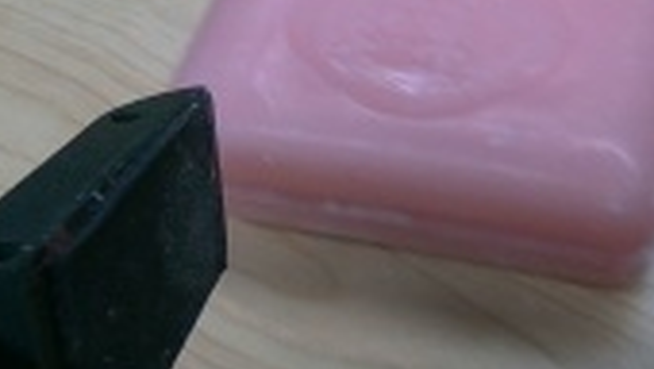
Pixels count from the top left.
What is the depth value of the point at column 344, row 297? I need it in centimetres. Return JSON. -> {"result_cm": 14.1}
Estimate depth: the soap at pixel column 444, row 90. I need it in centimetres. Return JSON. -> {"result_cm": 12.8}
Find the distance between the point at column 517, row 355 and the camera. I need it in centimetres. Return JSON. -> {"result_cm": 13.0}
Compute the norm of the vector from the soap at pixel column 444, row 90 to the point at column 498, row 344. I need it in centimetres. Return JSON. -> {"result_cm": 4.1}
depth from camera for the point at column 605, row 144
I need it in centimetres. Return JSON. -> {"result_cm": 11.8}
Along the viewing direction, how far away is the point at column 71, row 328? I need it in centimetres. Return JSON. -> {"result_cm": 7.1}
